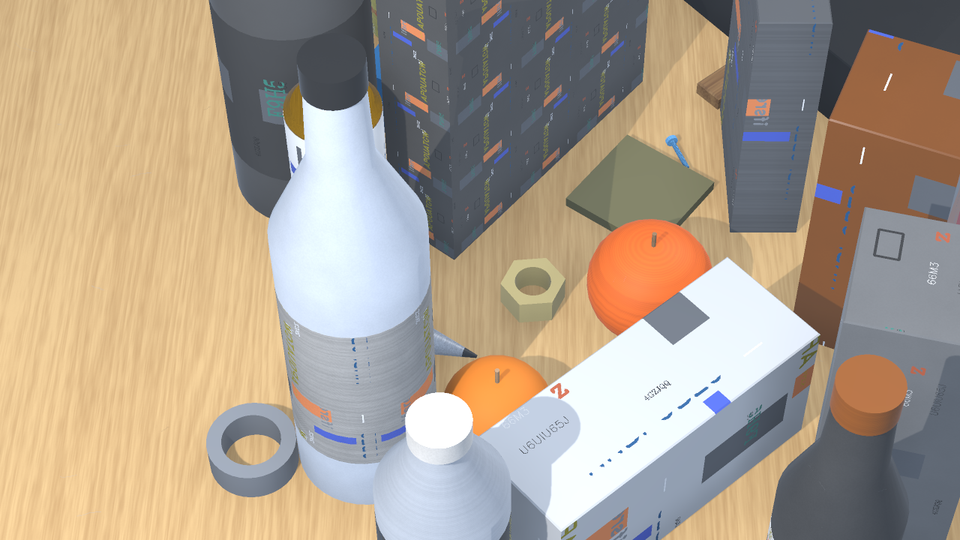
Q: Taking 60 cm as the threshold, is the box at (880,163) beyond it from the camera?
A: yes
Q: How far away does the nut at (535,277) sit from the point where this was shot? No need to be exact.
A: about 118 cm
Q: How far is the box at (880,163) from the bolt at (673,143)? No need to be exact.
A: about 23 cm
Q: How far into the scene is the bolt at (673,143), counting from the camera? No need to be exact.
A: about 124 cm
